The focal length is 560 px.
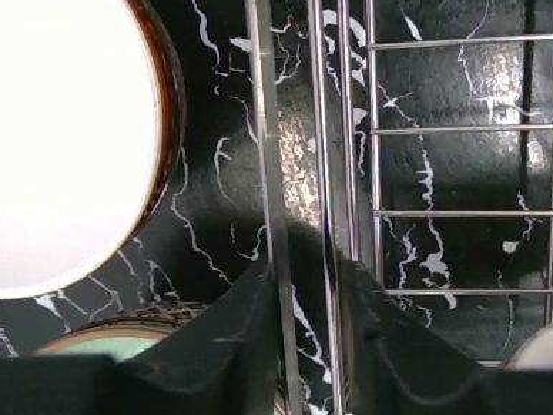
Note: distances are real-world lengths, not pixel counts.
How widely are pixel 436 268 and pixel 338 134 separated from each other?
0.07 metres

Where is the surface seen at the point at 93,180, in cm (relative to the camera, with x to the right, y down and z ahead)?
(-5.3, -0.8, 16.5)

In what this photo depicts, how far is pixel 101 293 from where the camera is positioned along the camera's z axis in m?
0.27

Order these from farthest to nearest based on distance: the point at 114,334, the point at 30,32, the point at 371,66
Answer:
the point at 371,66, the point at 114,334, the point at 30,32

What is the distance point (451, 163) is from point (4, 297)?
164mm

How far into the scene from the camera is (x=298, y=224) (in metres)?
0.24

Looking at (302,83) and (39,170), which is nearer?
(39,170)

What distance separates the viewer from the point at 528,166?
20.9 cm

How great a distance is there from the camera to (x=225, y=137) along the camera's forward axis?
0.759 ft

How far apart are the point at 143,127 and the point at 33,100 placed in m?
0.03

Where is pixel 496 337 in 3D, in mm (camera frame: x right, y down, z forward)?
(94, 56, 232)

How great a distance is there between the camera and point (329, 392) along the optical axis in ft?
0.84

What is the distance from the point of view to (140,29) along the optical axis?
153 mm

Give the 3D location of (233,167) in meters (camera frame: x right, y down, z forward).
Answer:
(-0.018, -0.017, 0.234)

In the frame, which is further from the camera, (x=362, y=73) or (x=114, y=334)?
(x=362, y=73)

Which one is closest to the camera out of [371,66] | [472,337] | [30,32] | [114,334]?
[30,32]

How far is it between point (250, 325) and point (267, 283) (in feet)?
0.08

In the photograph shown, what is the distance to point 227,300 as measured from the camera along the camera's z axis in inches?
4.41

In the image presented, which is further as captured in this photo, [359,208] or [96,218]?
[359,208]

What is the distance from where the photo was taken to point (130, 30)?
0.15 m

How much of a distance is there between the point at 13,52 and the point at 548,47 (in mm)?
178

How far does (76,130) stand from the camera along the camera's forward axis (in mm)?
162

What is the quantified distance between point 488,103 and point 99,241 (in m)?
0.15
